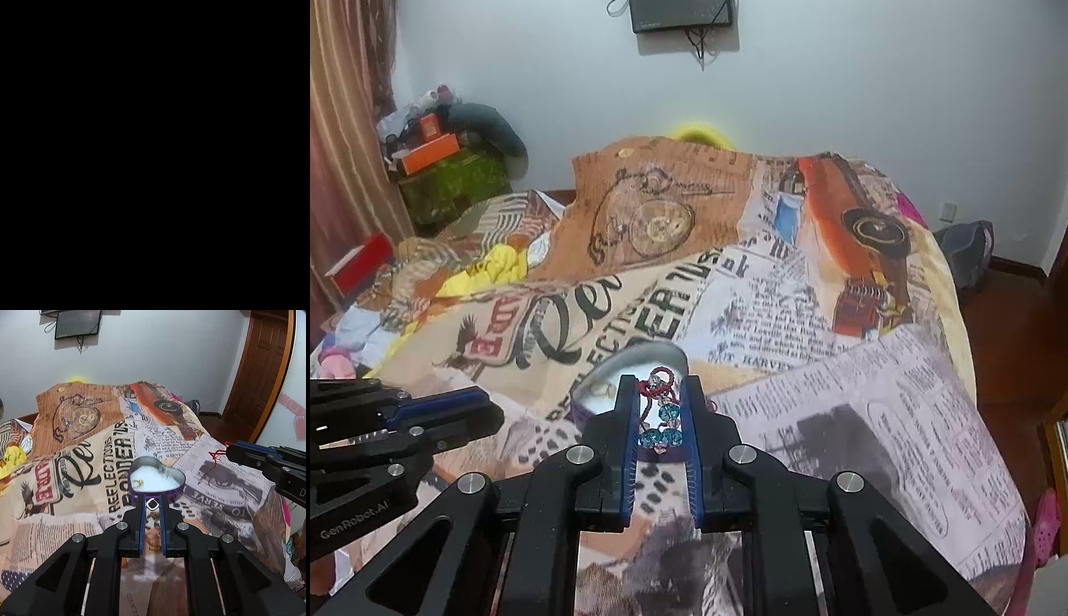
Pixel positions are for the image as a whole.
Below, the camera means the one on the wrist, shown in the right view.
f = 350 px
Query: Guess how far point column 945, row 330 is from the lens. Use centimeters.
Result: about 42.1 centimeters
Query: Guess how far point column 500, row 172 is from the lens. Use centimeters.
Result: about 156.3 centimeters
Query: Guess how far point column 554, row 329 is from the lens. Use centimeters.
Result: about 37.9 centimeters
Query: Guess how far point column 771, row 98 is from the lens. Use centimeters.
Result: about 121.7 centimeters
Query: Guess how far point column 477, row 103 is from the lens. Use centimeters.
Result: about 138.1 centimeters
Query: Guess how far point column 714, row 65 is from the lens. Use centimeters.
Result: about 116.7 centimeters
